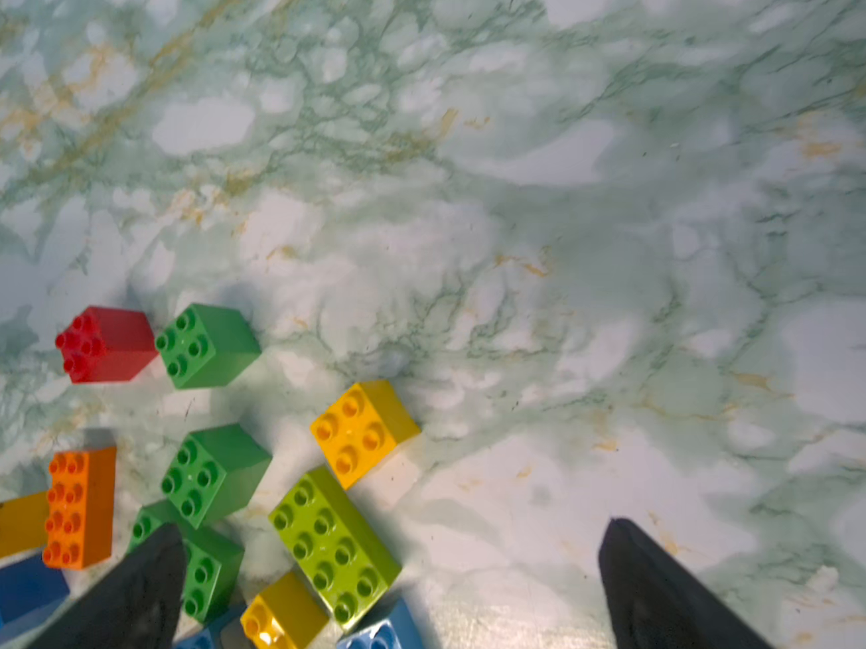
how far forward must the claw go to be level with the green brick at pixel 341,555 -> 74 millimetres
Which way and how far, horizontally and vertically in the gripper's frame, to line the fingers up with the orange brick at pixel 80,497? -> 186 millimetres left; 137 millimetres down
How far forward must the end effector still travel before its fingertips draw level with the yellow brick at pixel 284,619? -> 62 millimetres
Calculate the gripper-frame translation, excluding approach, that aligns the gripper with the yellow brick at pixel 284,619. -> 48 millimetres left; 136 millimetres down
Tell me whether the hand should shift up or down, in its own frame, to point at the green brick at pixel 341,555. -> down
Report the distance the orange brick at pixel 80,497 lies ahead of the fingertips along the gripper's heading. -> 127 millimetres
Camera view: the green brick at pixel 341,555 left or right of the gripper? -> left
